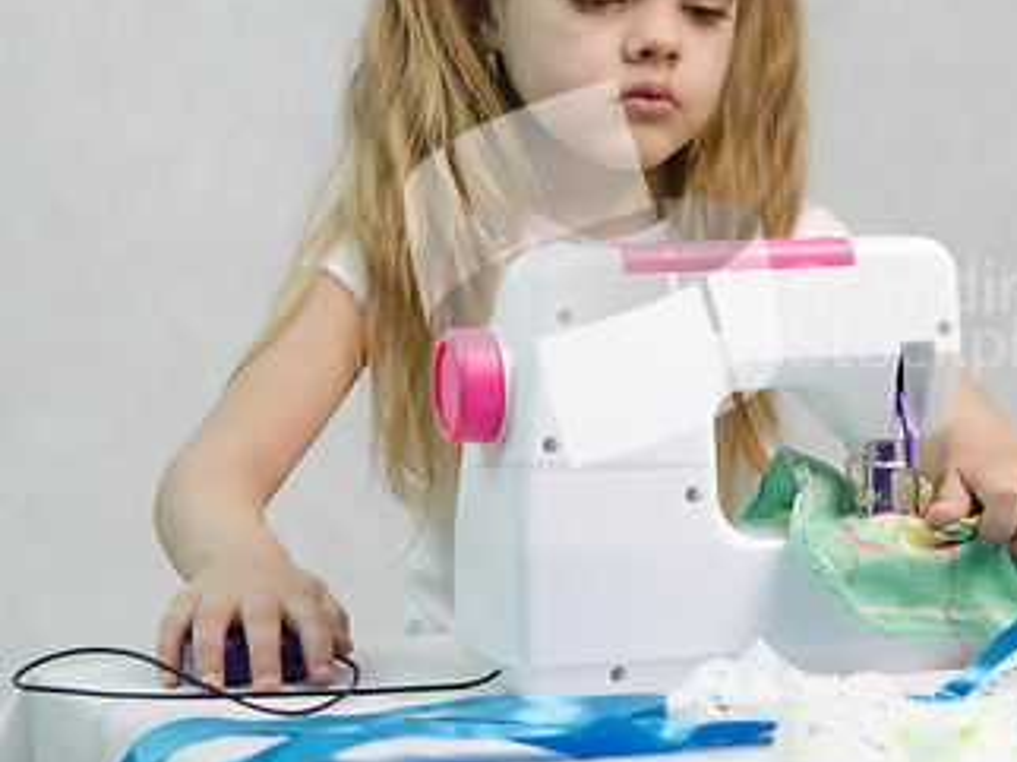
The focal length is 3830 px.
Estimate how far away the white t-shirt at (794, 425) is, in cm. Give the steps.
Edge pixels: (338, 239), (838, 236)
Actual size: about 26.7 cm
Size in pixels = sqrt((838 - 338)^2 + (239 - 236)^2) = 500 px
Depth = focal length * actual size / size in pixels = 3830 * 26.7 / 500 = 204.5 cm
